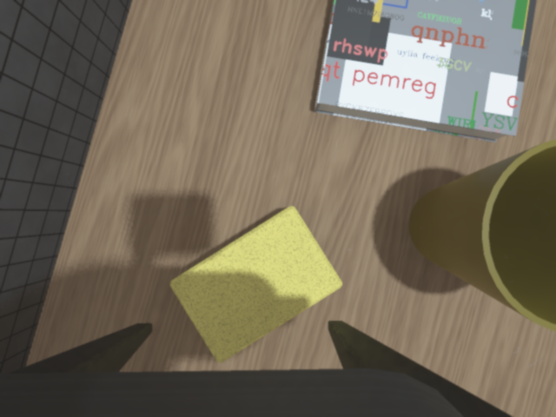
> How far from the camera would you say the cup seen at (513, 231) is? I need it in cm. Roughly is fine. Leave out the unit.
20
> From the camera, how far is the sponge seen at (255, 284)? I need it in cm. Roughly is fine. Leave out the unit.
19
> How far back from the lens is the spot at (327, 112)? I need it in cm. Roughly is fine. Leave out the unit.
23
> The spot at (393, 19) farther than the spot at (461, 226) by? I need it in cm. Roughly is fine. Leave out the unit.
7
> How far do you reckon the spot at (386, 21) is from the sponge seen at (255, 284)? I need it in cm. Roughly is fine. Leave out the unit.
22
